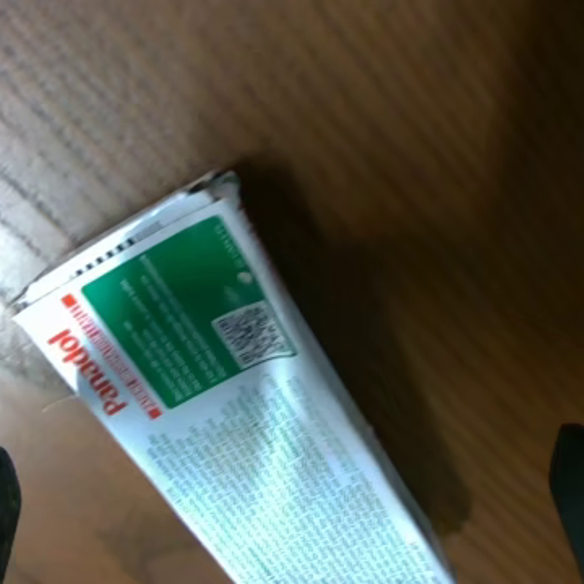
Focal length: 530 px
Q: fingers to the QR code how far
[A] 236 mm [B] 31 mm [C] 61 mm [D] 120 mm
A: B
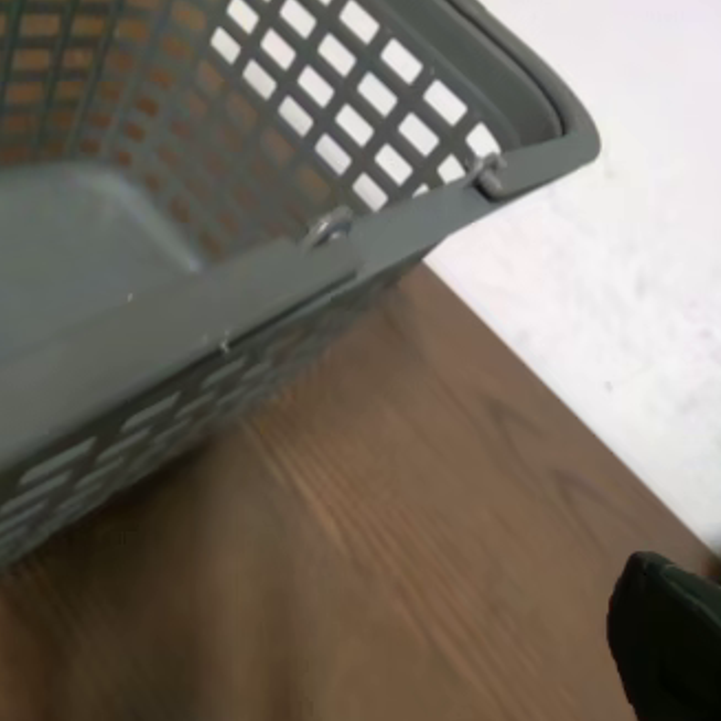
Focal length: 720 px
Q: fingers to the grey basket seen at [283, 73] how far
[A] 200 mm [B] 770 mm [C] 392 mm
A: C
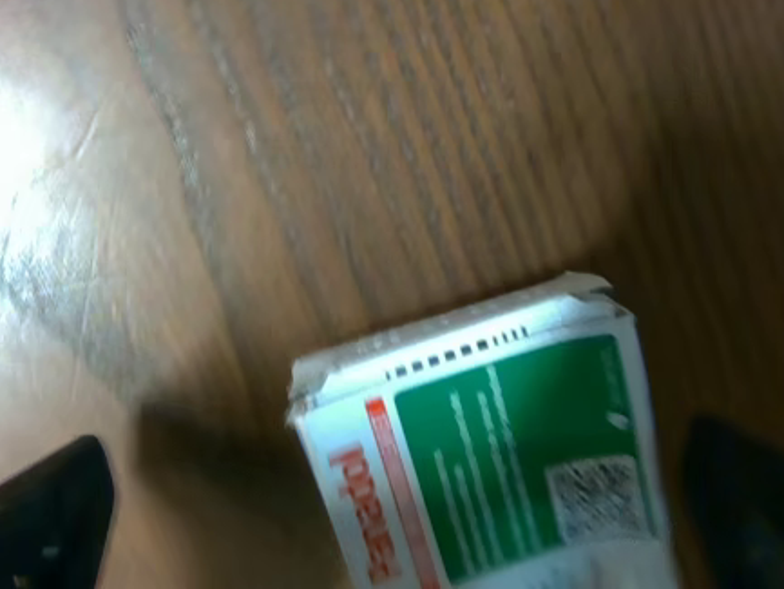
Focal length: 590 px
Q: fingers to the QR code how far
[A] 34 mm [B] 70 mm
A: A
